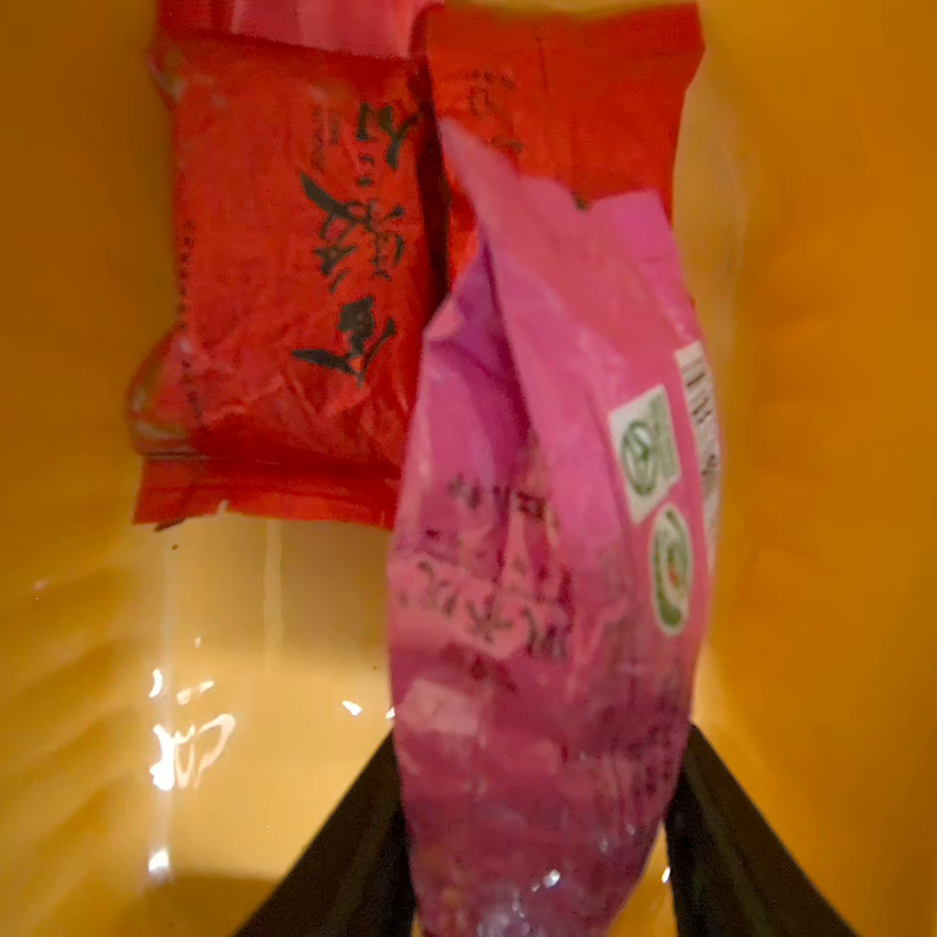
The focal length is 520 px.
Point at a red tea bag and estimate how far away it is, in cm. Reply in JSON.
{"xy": [268, 407], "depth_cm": 9.1}
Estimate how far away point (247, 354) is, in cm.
8.9
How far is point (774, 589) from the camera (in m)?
0.11
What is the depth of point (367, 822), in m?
0.07
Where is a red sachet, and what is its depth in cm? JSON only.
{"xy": [565, 89], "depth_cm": 9.8}
